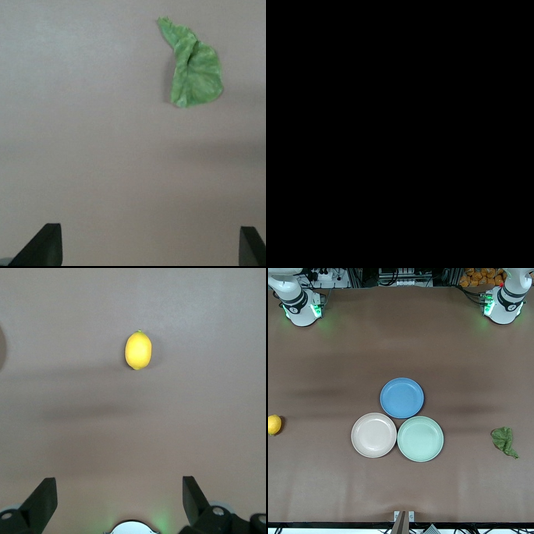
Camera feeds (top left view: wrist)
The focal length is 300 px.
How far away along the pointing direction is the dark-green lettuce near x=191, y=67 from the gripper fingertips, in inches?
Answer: 13.0 in
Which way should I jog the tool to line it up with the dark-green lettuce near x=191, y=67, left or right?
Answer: Right
